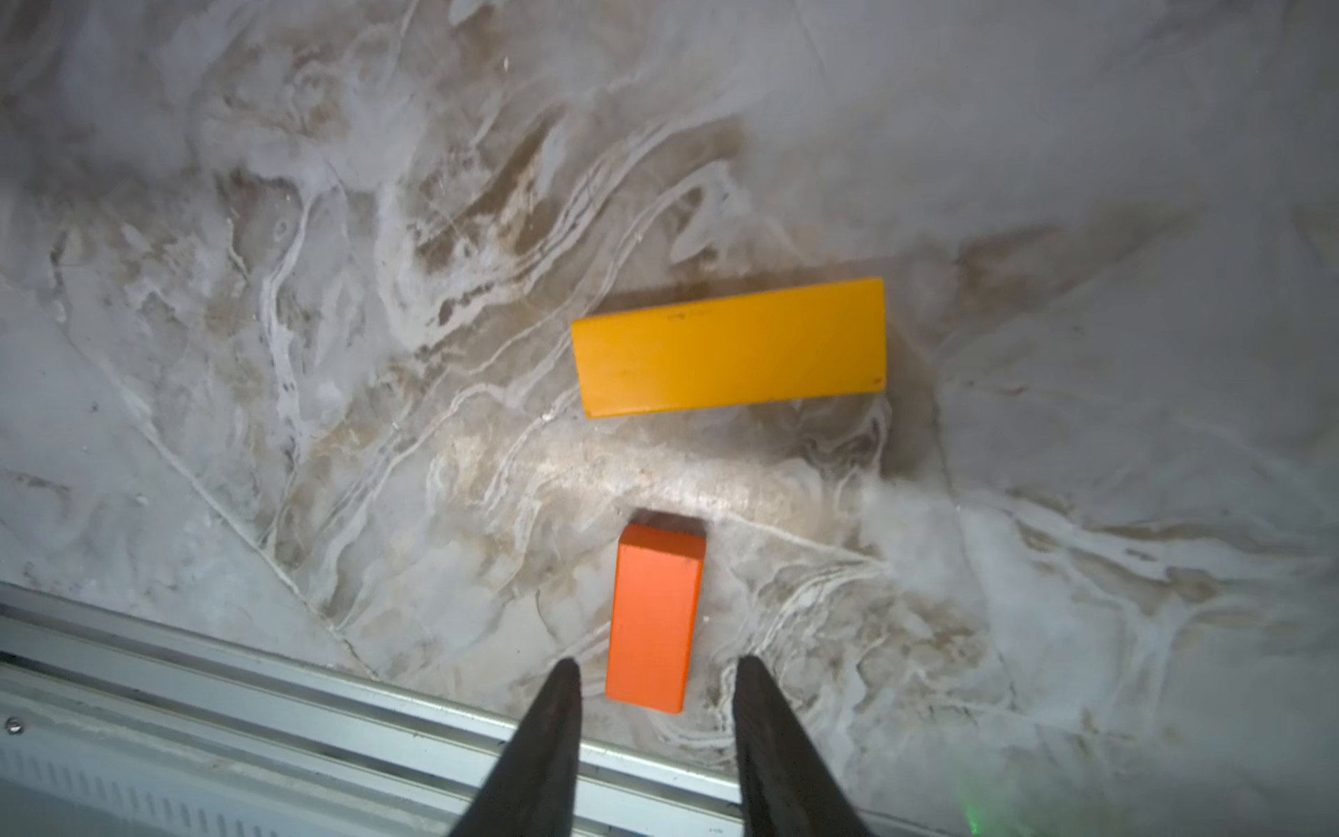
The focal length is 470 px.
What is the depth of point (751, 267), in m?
0.145
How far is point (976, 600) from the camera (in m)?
0.158
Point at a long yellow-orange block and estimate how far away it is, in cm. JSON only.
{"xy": [729, 347], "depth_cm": 13.6}
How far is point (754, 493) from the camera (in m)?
0.161
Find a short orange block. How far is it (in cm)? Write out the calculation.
Location: (656, 616)
Opposite edges: (639, 706), (664, 530)
Size in pixels = √((664 − 639)² + (706 − 530)²) = 178 px
Real size ≈ 6.2 cm
Distance = focal length × real size / size in pixels = 470 × 6.2 / 178 = 16.4 cm
